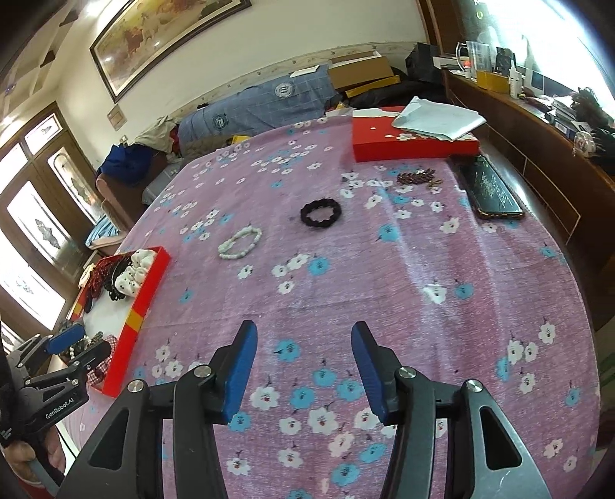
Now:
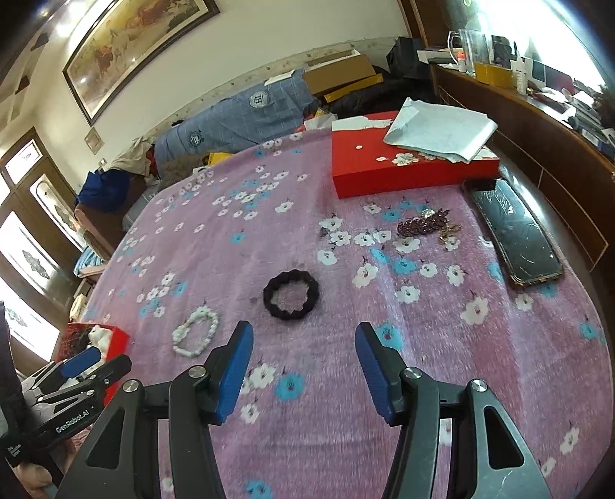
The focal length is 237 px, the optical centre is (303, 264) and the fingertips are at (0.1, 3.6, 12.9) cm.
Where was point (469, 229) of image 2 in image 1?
[448, 182]
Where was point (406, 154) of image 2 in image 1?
[407, 134]
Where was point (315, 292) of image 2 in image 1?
[338, 210]
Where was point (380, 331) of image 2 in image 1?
[383, 228]
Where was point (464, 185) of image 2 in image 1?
[449, 157]
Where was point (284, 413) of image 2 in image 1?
[314, 283]
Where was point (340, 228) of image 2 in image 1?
[356, 178]
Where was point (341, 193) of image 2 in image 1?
[358, 158]
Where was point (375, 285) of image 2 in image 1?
[380, 205]
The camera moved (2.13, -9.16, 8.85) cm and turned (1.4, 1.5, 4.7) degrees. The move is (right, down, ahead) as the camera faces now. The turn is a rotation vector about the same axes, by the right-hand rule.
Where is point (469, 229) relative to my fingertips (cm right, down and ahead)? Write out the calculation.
Same point in image 1: (448, 182)
Lens distortion: too large to triangulate
Depth ~ 19.4 cm
Right of the camera ~ 16.7 cm
Down from the camera ~ -3.5 cm
Offset = (right, down, depth) - fingertips = (16.7, -3.5, 19.4) - (0.1, 3.6, 12.9) = (16.6, -7.1, 6.5) cm
If I closed now, would that point be between the fingertips? no
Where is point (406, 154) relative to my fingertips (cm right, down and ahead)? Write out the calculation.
Same point in image 1: (407, 134)
Lens distortion: too large to triangulate
Depth ~ 25.9 cm
Right of the camera ~ 13.2 cm
Down from the camera ~ -14.2 cm
Offset = (right, down, depth) - fingertips = (13.2, -14.2, 25.9) - (0.1, 3.6, 12.9) = (13.1, -17.8, 13.0) cm
If I closed now, would that point be between the fingertips? no
